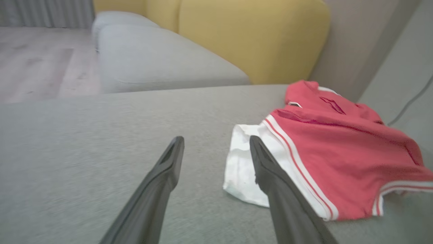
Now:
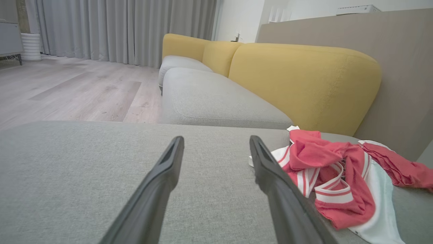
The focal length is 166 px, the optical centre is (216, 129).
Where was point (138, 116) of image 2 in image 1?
[75, 91]
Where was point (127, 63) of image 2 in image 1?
[51, 26]
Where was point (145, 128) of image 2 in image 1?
[60, 103]
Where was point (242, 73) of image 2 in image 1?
[193, 27]
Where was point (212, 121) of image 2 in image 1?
[158, 84]
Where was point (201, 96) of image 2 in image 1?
[142, 56]
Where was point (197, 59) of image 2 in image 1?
[140, 13]
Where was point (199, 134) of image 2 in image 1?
[134, 101]
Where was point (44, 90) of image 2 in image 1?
out of view
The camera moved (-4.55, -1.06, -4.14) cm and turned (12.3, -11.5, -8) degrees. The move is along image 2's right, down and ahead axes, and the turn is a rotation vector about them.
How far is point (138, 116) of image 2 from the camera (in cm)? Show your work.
In image 1: (75, 91)
Lens distortion: too large to triangulate
Estimated depth ≈ 123.2 cm
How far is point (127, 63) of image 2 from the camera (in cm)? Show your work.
In image 1: (51, 26)
Lens distortion: too large to triangulate
Estimated depth ≈ 318.2 cm
